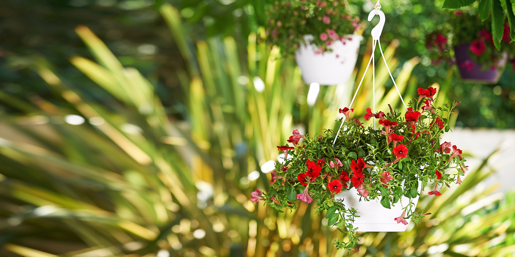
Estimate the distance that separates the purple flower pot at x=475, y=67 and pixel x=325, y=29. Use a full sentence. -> distance from the purple flower pot at x=475, y=67 to pixel x=325, y=29 is roughly 0.82 metres
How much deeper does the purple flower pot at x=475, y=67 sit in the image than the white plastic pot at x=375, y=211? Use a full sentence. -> Relative to the camera, the purple flower pot at x=475, y=67 is deeper than the white plastic pot at x=375, y=211 by 0.87 metres.
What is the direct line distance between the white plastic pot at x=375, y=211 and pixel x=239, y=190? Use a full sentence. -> Pixel x=239, y=190 lies at a distance from the white plastic pot at x=375, y=211 of about 1.82 metres.
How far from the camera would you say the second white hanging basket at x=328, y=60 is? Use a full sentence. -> The photo places the second white hanging basket at x=328, y=60 at a depth of 2.14 metres.
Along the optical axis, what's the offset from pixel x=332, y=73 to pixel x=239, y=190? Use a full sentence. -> Along the viewing axis, pixel x=239, y=190 lies beyond pixel x=332, y=73 by 1.24 metres.
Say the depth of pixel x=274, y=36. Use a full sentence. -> The estimated depth of pixel x=274, y=36 from the camera is 2.22 metres.
